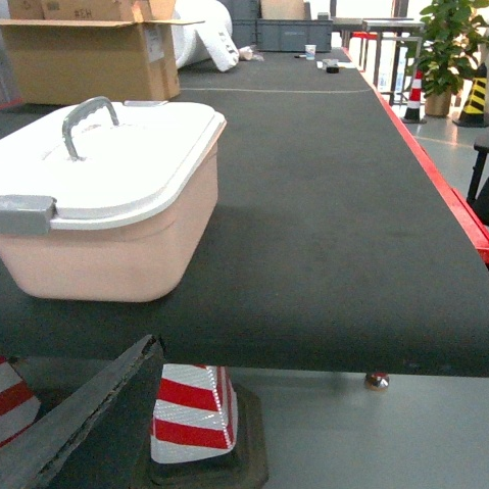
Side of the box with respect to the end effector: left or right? Left, that's it.
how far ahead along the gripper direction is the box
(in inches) It's 11.0 inches.
